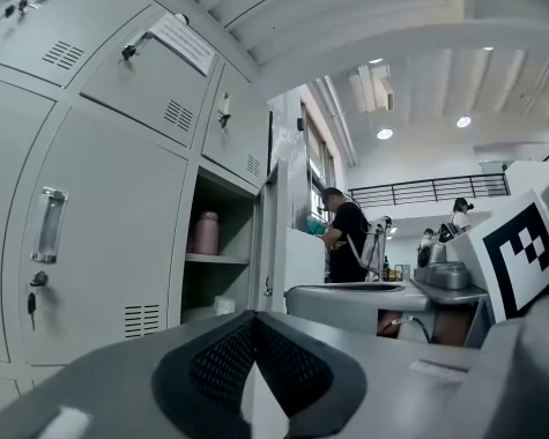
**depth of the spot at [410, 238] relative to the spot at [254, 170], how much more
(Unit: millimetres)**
4750 mm.

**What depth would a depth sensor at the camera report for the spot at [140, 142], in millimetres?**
271 mm.

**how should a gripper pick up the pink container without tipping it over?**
grip around its sides, keep it upright

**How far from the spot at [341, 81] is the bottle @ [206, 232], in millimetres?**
5121 mm.

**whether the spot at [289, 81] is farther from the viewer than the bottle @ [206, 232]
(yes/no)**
Yes.

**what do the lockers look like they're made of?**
they look like painted sheet metal.

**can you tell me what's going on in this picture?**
a black gripper points toward a bank of grey lockers, one of them open with a pink container on a shelf, while a person in a black top and cap stands in the bright room behind.

